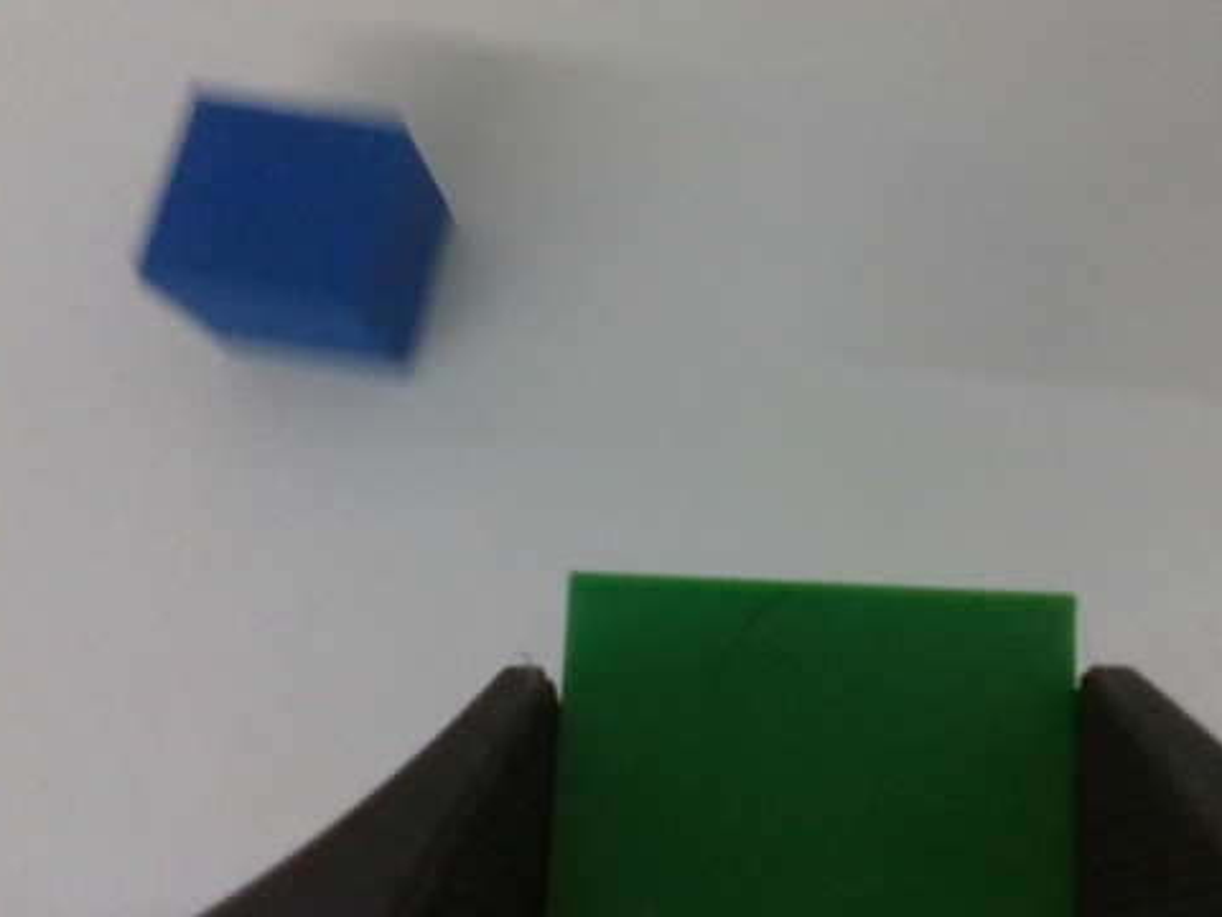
After a horizontal flip of the picture, which one should I tell a viewer is the leftmost, the blue cube at (296, 233) or the green cube at (818, 729)?
the green cube
If the image were rotated 90 degrees counterclockwise, would the blue cube at (296, 233) be below or above the green cube at (818, 729)?
below
Suppose the image is a map with north at the bottom. Is the green cube at (818, 729) north of the blue cube at (296, 233)?
yes
If the blue cube at (296, 233) and the green cube at (818, 729) swapped places, would the blue cube at (296, 233) end up closer to the camera than it is now?
yes
A curtain is raised over the photo from its bottom edge. Which of the green cube at (818, 729) or the blue cube at (296, 233) gets covered first?
the green cube
Does the blue cube at (296, 233) fall short of being as close to the camera as the green cube at (818, 729)?
yes
